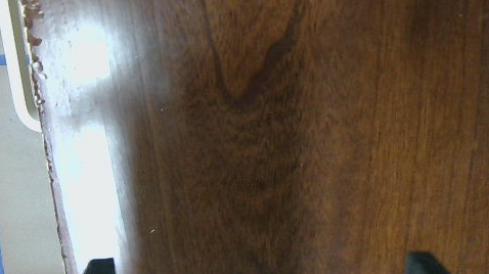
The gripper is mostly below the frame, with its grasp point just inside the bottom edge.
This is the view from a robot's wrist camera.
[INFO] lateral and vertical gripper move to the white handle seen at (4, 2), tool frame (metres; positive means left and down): [+0.142, -0.099]
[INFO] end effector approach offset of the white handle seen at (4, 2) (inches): 5.2
